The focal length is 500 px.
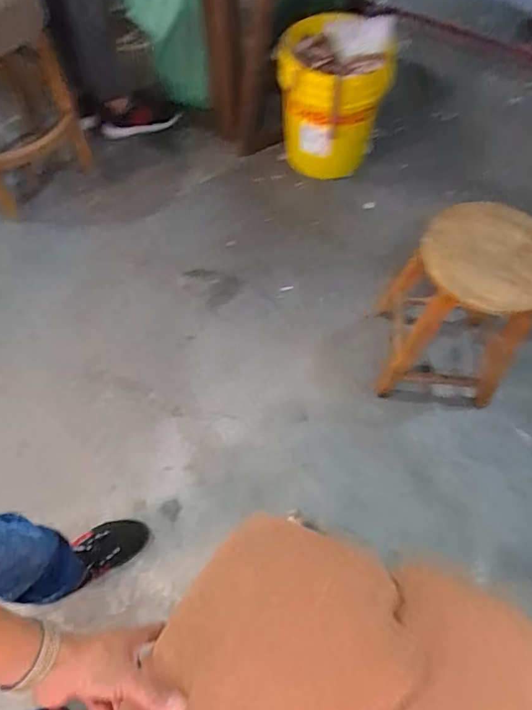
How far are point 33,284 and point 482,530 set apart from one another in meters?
1.483

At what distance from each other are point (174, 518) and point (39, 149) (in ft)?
3.766

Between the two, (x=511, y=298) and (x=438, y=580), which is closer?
(x=438, y=580)

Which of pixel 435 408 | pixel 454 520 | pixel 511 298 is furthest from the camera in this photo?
pixel 435 408

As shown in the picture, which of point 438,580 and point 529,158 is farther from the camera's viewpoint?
point 529,158

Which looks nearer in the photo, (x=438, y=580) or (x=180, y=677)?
(x=180, y=677)

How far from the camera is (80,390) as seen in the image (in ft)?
4.586

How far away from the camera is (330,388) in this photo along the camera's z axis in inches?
52.28

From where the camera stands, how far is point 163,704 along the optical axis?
466mm

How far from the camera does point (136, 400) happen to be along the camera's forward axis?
4.404ft

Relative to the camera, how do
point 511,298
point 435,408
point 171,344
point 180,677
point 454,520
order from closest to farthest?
point 180,677 → point 511,298 → point 454,520 → point 435,408 → point 171,344

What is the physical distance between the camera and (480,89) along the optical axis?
171.2cm

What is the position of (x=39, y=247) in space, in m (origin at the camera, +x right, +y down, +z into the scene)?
(-0.740, -0.352, 1.652)

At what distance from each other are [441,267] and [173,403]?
0.749 metres

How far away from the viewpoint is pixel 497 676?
0.512 metres

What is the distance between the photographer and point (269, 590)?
1.742ft

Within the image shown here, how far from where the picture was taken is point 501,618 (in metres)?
0.527

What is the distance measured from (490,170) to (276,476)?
1390 mm

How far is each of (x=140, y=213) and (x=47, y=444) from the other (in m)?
0.796

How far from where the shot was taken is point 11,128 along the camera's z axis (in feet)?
7.035

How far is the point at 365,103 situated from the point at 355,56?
0.508 ft

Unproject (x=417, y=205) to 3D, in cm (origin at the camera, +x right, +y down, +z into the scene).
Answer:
(47.1, -46.4, 153.1)

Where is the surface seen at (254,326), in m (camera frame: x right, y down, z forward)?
(-0.034, -0.085, 1.470)
